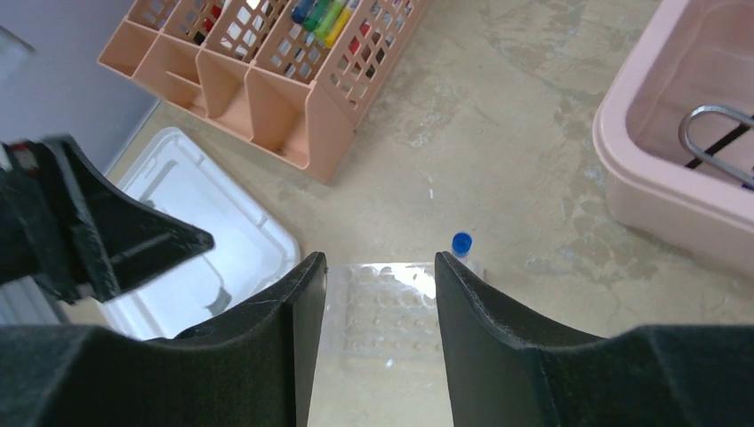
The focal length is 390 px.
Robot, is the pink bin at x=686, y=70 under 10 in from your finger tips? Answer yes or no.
no
